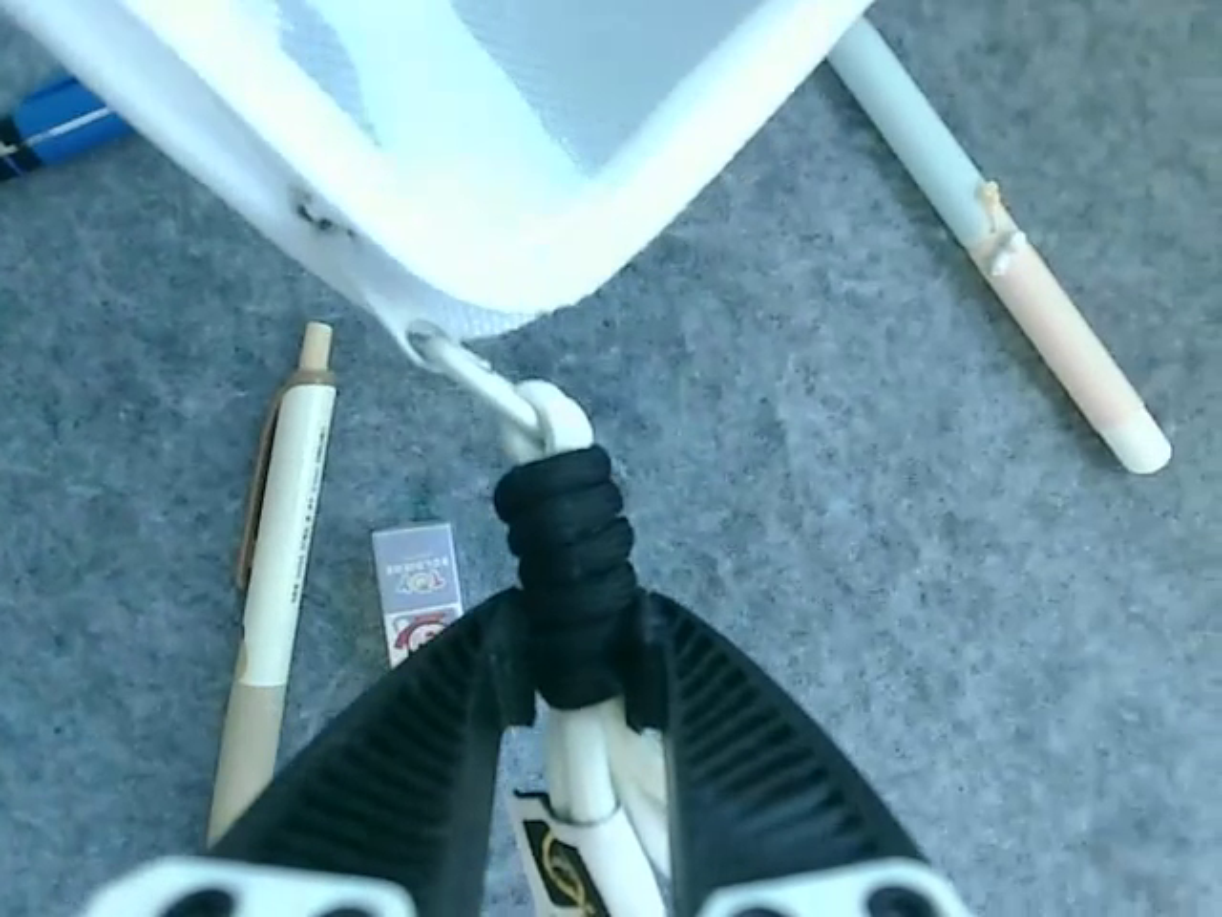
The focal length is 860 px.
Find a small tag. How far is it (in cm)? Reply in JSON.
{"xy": [413, 554], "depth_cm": 18.8}
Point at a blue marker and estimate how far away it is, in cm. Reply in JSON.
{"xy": [62, 123], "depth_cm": 17.9}
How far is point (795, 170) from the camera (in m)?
0.209
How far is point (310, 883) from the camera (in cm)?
7.4
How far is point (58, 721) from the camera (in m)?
0.179
